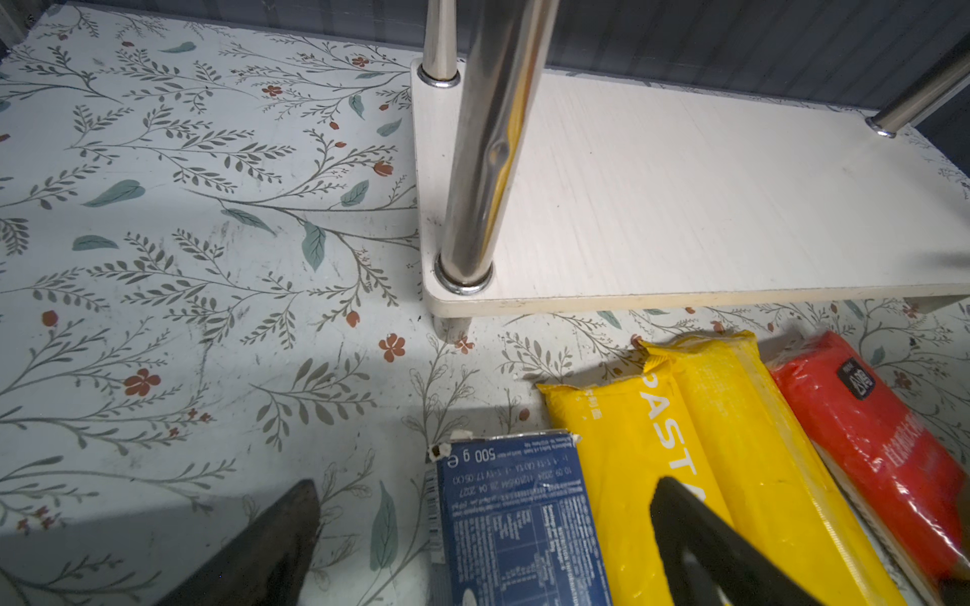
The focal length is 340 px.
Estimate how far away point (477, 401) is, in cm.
20.7
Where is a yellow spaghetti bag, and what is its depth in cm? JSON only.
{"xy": [789, 510], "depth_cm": 18.1}
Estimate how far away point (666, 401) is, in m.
0.199
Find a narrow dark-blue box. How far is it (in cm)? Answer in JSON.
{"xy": [513, 531], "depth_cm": 14.9}
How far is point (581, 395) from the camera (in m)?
0.196
